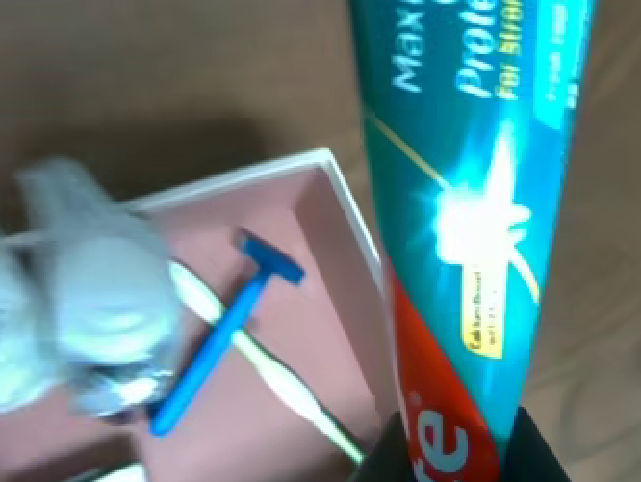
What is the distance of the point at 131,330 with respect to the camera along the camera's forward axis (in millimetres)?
226

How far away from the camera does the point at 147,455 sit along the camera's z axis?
13.62 inches

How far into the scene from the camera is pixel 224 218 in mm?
365

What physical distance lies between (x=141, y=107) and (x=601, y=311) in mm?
338

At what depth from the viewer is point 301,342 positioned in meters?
0.377

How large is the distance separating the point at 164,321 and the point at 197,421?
5.38 inches

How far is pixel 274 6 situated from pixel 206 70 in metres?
0.069

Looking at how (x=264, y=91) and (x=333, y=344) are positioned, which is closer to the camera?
(x=333, y=344)

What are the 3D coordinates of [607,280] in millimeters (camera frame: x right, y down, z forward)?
(214, 30, 441)

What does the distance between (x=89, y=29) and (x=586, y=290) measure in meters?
0.369

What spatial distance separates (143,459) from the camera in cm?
34.5

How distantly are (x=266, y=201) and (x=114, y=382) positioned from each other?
13.9 cm

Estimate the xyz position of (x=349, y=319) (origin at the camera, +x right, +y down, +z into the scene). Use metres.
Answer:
(0.018, 0.045, 0.368)

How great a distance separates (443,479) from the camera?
7.1 cm

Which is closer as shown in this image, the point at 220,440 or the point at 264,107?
the point at 220,440

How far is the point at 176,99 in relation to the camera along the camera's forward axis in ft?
1.319

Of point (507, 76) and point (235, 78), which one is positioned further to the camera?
point (235, 78)

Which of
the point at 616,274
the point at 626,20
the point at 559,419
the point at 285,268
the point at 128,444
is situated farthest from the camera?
the point at 626,20

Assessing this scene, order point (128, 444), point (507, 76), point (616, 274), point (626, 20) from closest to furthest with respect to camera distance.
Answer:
point (507, 76) < point (128, 444) < point (616, 274) < point (626, 20)

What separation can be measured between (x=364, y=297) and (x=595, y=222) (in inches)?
8.89

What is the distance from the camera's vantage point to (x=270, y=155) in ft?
1.333

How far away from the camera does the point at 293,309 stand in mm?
382

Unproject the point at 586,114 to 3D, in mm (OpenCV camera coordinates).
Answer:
(215, -103, 476)
